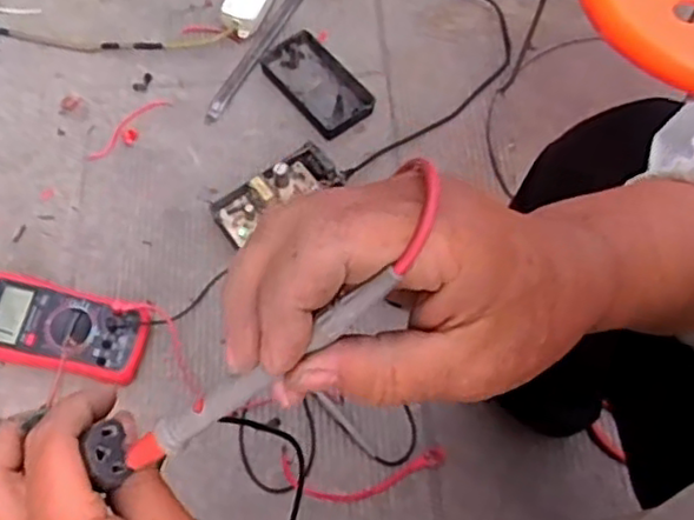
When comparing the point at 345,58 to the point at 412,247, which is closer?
the point at 412,247

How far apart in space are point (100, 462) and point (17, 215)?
702mm

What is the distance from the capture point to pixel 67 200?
0.905 meters

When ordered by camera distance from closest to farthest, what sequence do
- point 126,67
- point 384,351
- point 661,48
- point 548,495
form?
point 384,351
point 661,48
point 548,495
point 126,67

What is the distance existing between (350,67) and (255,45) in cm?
13.0

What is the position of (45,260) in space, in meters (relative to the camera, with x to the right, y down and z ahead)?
(-0.357, 0.001, 0.871)

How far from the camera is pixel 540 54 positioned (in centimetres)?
100.3

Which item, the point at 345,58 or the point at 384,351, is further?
the point at 345,58

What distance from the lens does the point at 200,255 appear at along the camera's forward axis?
2.871 feet

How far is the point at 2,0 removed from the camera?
1.016 meters

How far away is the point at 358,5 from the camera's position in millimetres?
1039

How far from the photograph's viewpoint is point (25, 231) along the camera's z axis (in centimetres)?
88.4

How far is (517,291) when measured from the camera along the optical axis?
241mm

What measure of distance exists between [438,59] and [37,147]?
53.6 cm

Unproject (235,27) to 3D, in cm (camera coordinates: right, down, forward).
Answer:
(-15.0, -31.2, 99.5)

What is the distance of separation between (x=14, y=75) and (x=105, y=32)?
0.447 feet

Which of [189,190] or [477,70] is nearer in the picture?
[189,190]

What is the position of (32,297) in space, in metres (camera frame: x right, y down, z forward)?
(-0.344, 0.041, 0.805)

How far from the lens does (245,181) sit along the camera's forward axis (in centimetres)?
90.6

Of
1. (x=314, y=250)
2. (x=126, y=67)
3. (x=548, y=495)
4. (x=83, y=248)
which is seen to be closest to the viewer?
(x=314, y=250)

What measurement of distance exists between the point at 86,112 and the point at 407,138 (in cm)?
41.6

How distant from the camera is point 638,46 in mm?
676

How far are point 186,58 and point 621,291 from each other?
81.5 centimetres
